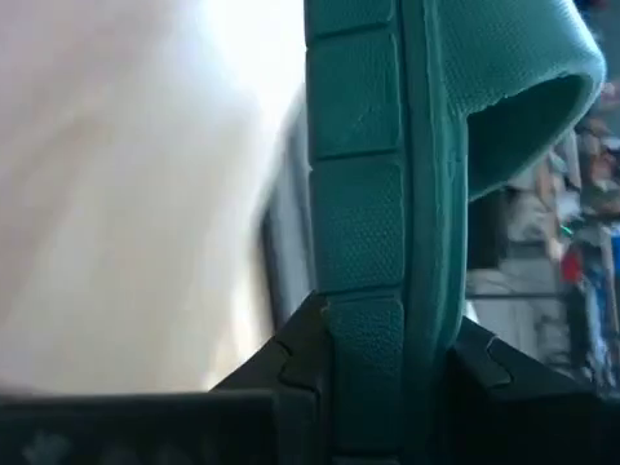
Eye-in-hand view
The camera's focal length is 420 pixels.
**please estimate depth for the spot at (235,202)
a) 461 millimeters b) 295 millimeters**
b

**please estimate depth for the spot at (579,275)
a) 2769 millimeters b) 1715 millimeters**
a

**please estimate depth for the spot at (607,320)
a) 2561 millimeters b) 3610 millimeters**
a

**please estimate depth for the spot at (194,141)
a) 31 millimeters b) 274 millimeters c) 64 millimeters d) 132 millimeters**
b

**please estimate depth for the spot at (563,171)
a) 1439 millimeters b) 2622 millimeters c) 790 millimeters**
b

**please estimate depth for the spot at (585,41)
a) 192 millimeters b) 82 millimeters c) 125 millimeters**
b

